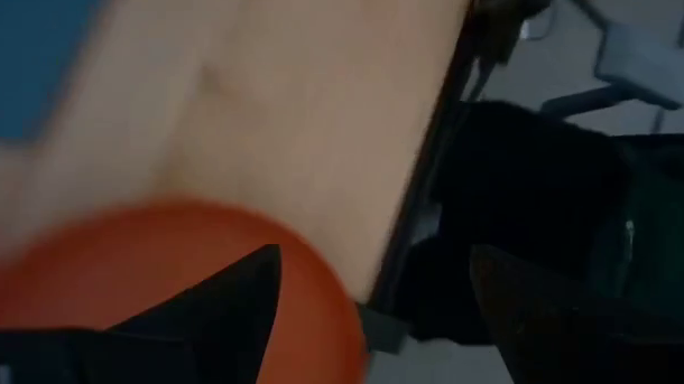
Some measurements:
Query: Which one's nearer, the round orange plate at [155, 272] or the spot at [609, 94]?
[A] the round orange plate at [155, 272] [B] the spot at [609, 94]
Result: A
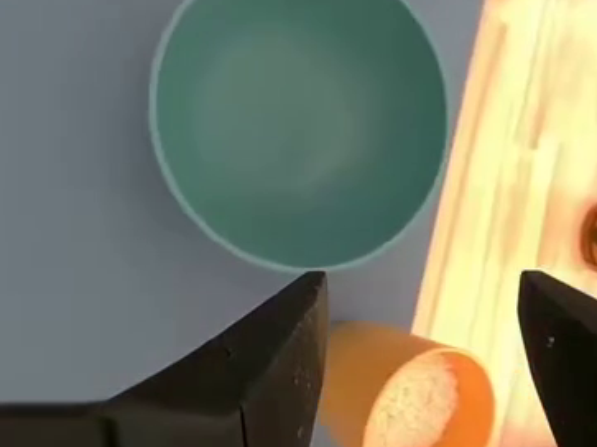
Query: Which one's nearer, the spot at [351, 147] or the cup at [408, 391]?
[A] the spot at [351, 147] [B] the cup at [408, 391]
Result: B
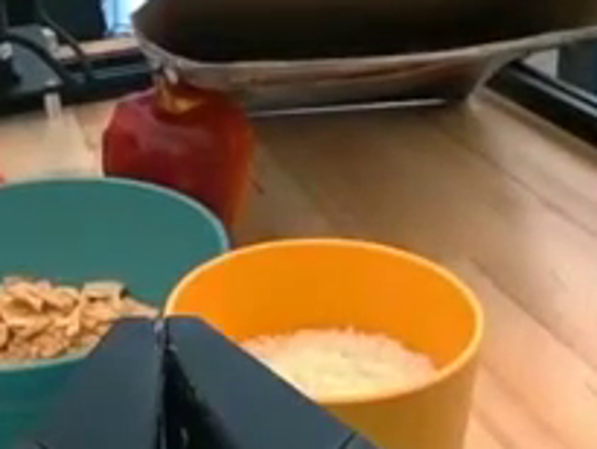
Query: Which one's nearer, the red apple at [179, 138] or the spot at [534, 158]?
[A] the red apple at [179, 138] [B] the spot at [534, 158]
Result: A
